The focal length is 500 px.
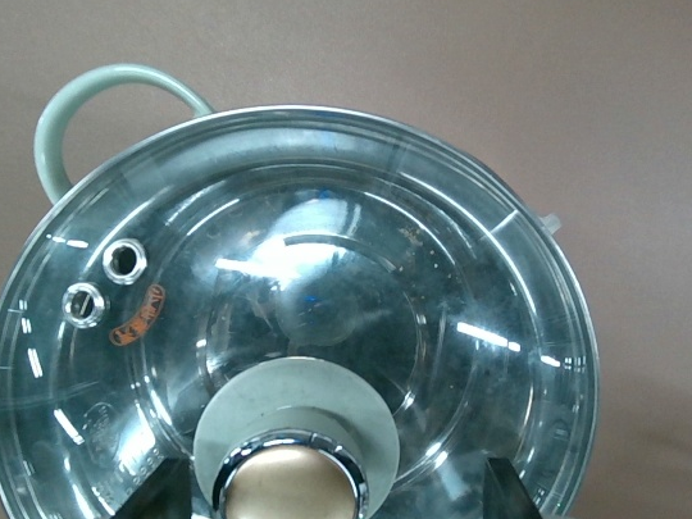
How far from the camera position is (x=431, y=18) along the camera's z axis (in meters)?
0.313

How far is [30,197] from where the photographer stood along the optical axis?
1.041 feet

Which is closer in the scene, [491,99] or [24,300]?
[24,300]

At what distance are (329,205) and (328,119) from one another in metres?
0.036

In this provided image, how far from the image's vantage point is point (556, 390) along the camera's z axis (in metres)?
0.199

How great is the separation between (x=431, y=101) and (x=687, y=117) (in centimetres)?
17.6

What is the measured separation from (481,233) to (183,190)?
11.6 cm

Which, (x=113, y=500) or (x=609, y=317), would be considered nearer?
(x=113, y=500)

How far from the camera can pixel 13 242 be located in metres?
0.320

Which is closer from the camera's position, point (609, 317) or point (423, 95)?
point (423, 95)

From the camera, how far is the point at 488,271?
0.659 feet

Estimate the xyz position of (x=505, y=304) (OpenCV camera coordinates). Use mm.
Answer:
(66, 19, 202)

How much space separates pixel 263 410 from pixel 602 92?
11.78 inches

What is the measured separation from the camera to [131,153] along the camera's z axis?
17.9cm

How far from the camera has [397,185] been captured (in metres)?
0.192

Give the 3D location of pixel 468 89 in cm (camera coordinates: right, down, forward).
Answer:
(7.9, -10.9, 31.8)

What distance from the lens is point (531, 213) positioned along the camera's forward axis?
187mm

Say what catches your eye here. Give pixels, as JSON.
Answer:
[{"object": "glass lid", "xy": [340, 287]}]
